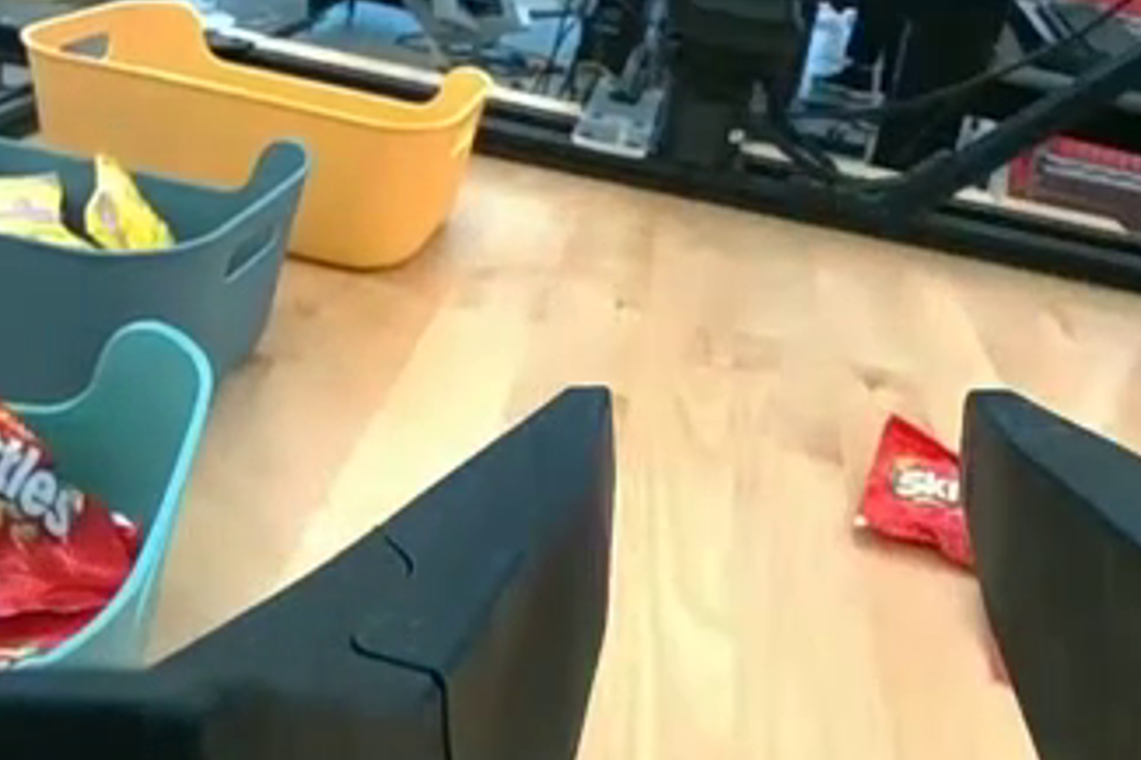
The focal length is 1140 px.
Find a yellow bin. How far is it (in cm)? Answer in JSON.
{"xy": [148, 103], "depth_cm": 50.5}
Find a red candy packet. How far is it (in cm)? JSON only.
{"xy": [911, 502], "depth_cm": 43.4}
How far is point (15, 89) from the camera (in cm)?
62.4
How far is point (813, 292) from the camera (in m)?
0.656
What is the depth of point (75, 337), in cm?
34.3
